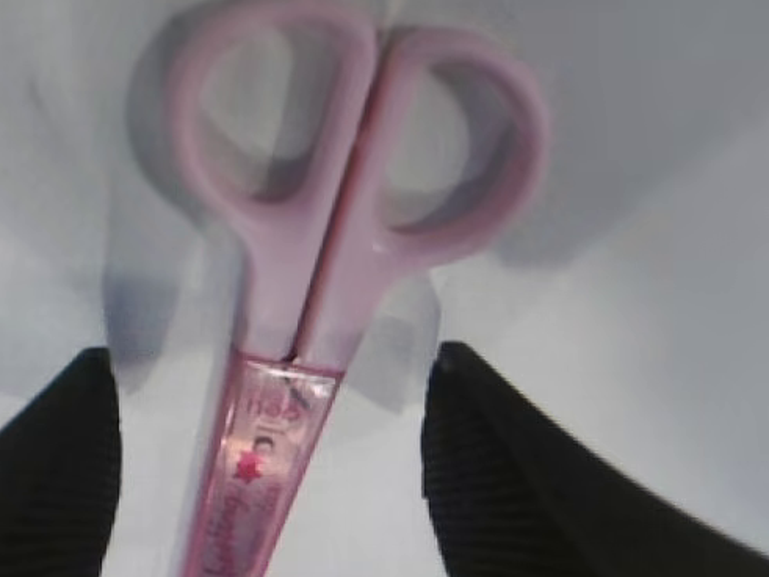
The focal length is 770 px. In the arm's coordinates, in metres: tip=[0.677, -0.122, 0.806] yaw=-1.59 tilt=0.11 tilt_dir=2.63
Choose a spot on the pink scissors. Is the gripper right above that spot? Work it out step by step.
Pink scissors: pixel (328, 251)
Spot straight below the gripper: (268, 368)
Error right in the image: about 0.009 m
Error up in the image: about 0.023 m
Image right, in the arm's axes = (cos(yaw), sin(yaw)) = (cos(-1.59), sin(-1.59)) = (-0.019, -1.000)
Image up, in the arm's axes = (-sin(yaw), cos(yaw)) = (1.000, -0.019)
Move = error right * image right + error up * image up = 0.009 * (-0.019, -1.000) + 0.023 * (1.000, -0.019) = (0.023, -0.009) m
New position = tip + move = (0.677, -0.122) + (0.023, -0.009) = (0.700, -0.131) m
Length of the move = sqrt(0.023^2 + (-0.009)^2) = 0.025 m
Lined up (within 0.02 m)? 0.025 >= 0.02, so no
